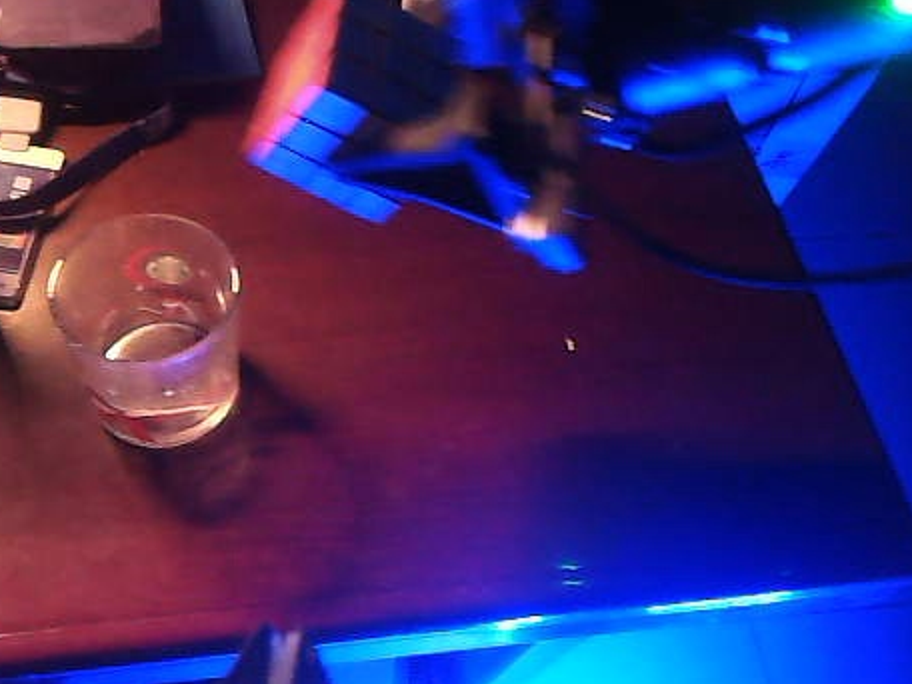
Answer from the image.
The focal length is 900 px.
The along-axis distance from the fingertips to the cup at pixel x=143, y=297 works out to 13 inches.
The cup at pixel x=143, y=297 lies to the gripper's left.
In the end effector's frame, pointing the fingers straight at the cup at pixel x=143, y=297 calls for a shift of 4 inches left and 6 inches down.
